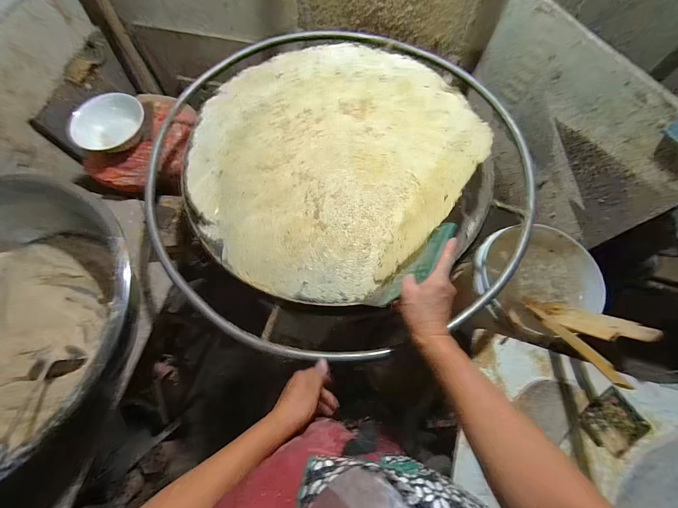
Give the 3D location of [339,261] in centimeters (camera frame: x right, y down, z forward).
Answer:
(0.1, 1.4, 54.9)

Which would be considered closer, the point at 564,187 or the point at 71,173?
the point at 564,187

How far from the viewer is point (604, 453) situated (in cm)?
58.1

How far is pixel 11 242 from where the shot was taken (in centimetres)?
78.1

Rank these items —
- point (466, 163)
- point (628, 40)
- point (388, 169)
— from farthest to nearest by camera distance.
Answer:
point (628, 40) → point (388, 169) → point (466, 163)

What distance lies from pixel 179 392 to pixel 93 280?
0.68 m

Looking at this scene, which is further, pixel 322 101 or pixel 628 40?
pixel 628 40

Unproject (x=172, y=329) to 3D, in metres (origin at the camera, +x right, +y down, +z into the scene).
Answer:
(-0.733, 0.331, 1.313)

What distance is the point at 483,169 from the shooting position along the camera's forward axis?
1.995 ft

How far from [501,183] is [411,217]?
0.61 metres

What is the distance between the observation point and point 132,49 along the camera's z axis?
41.14 inches

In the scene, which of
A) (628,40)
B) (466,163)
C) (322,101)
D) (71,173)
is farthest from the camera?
(71,173)

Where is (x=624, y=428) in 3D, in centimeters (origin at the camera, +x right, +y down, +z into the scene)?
(56.2, 34.3, 58.8)

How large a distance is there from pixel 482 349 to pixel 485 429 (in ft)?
1.17

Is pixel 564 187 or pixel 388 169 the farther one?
pixel 564 187

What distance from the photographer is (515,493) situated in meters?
0.28

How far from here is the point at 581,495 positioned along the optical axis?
0.25 meters

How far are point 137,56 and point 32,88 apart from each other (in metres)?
0.36

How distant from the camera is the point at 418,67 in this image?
0.71m

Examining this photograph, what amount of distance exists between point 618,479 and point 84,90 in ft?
5.59

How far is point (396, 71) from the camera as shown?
0.72 meters

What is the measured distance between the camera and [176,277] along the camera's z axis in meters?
0.57

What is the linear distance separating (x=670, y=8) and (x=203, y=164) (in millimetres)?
1128
